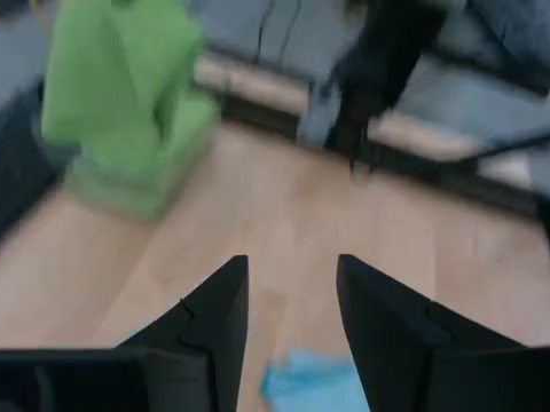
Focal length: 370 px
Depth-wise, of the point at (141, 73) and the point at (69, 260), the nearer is the point at (141, 73).
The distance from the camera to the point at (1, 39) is two hundred thirteen centimetres.
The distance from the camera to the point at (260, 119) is sixty-six centimetres.
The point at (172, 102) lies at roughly forty centimetres from the camera.
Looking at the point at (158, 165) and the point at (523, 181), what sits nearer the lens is the point at (158, 165).
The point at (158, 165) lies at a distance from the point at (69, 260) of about sixteen centimetres.
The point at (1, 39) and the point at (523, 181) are two hundred seventy centimetres apart.
